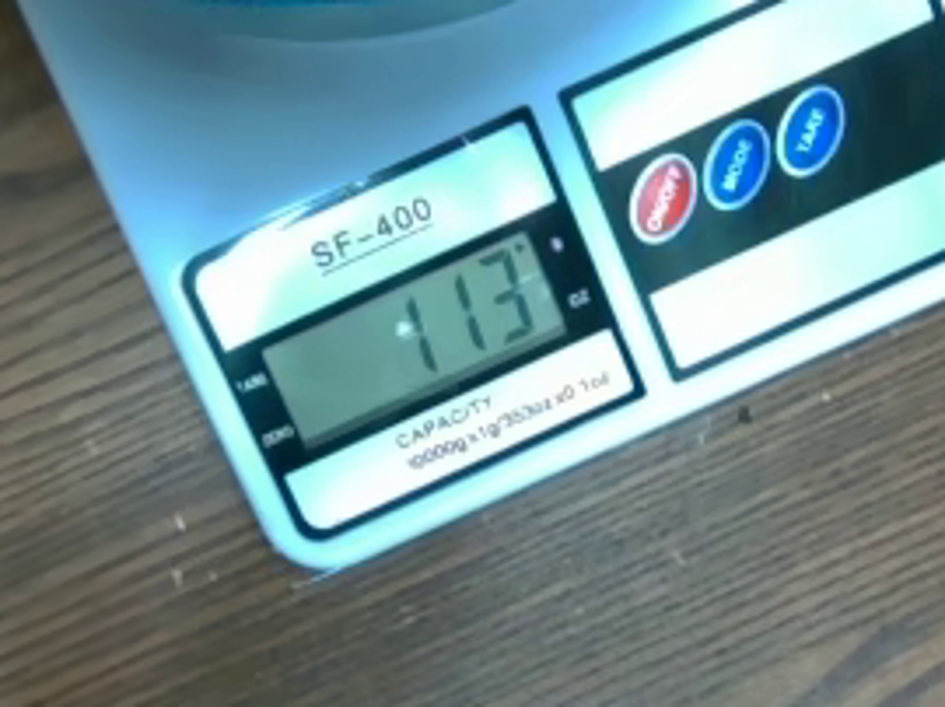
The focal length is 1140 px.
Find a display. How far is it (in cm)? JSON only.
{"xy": [474, 313], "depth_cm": 20.5}
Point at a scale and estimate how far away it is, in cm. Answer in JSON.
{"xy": [512, 225], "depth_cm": 20.3}
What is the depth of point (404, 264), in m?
0.203
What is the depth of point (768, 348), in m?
0.208
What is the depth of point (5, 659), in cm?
22.6
